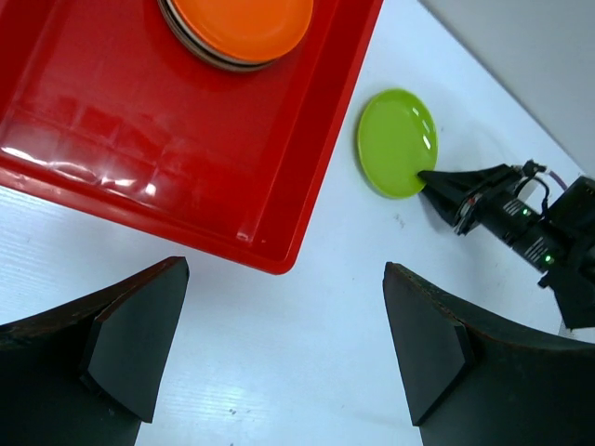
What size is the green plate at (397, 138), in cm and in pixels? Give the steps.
Actual size: about 14.9 cm
Opposite edges: (397, 89), (397, 197)
Apparent size = 197 - 89 = 108 px
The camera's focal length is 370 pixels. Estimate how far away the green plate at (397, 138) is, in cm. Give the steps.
Distance from the camera = focal length * actual size / apparent size = 370 * 14.9 / 108 = 51.0 cm
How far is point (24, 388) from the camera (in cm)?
6.3
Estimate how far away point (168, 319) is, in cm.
13.1
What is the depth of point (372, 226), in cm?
51.1
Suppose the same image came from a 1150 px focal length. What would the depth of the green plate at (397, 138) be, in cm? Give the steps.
Distance from the camera = focal length * actual size / apparent size = 1150 * 14.9 / 108 = 158.7 cm
